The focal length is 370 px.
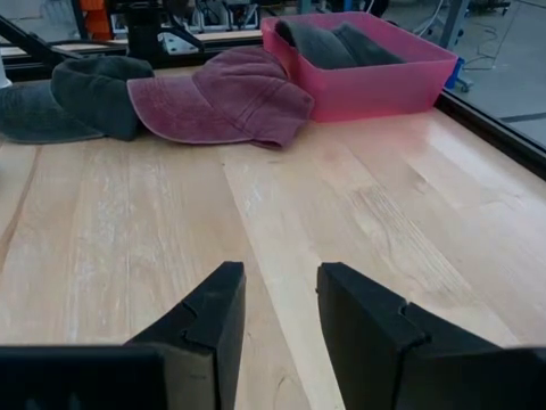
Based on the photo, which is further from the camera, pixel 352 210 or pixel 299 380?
pixel 352 210

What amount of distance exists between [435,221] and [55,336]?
0.988 feet

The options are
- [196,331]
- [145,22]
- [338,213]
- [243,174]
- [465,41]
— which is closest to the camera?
[196,331]

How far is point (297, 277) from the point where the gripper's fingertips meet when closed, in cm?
16.4

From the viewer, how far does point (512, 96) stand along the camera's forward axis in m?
2.694

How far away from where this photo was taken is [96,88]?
0.389 m

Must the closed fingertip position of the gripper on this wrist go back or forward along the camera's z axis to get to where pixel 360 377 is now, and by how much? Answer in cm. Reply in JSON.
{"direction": "back", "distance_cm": 3.2}

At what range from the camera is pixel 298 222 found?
314mm

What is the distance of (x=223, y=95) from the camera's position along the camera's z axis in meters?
0.393

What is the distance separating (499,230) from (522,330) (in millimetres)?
99

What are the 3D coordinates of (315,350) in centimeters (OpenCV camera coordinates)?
(2.6, 8.8, 22.6)

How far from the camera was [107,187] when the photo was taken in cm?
33.9

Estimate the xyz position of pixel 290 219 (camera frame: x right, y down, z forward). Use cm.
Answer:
(1.4, 1.2, 31.8)

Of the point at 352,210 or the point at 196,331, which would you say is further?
the point at 352,210

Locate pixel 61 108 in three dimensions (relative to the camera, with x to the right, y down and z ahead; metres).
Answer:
(-0.238, -0.108, 0.397)

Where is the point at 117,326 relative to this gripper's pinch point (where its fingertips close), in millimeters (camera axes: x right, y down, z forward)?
(-102, 58, 119)

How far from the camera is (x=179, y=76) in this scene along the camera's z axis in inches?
16.45

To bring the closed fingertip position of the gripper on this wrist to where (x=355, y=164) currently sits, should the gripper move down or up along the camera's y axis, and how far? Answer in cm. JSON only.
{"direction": "up", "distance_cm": 6.1}

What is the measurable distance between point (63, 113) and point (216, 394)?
427 mm

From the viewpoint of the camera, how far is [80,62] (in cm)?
43.9

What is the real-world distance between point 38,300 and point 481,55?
3.845 meters

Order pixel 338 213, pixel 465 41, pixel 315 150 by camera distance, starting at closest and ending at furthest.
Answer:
pixel 338 213, pixel 315 150, pixel 465 41

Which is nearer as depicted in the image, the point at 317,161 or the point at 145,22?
the point at 317,161

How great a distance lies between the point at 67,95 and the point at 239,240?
0.271 metres

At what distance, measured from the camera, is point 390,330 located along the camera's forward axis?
0.217 feet

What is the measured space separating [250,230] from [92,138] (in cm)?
23.1

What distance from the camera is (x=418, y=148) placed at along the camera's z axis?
420 mm
